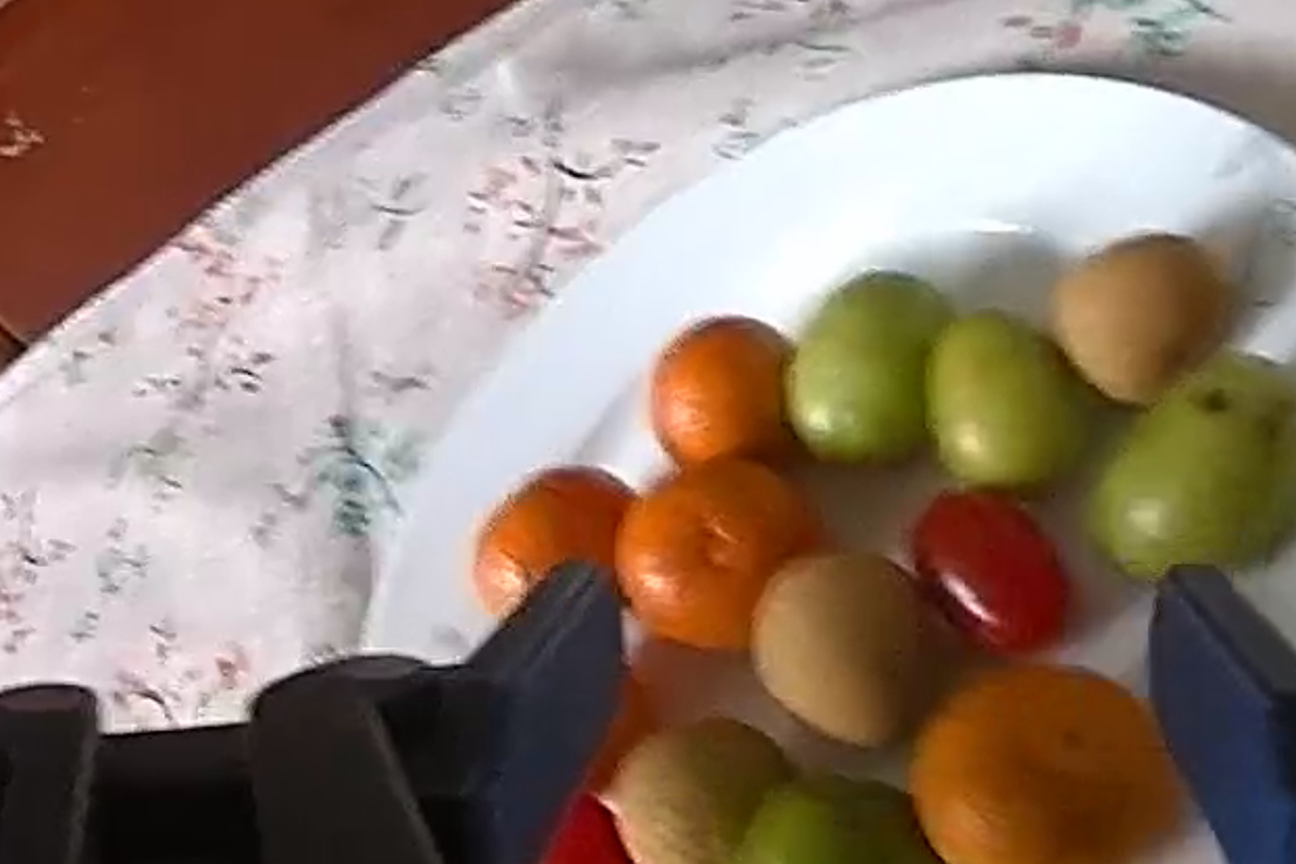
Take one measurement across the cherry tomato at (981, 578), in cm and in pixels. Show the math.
Real span ≈ 2.0 cm
Endpoints: (943, 607), (1045, 532)
Apparent span = √((1045 - 943)² + (607 - 532)²) = 127 px
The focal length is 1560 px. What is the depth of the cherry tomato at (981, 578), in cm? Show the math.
Depth = focal length × real span / apparent span = 1560 × 2.0 / 127 = 24.6 cm
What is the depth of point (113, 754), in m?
0.084
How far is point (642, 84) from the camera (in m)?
0.369
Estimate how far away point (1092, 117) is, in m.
0.292
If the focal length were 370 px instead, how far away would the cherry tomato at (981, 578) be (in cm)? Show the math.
Depth = focal length × real span / apparent span = 370 × 2.0 / 127 = 5.8 cm
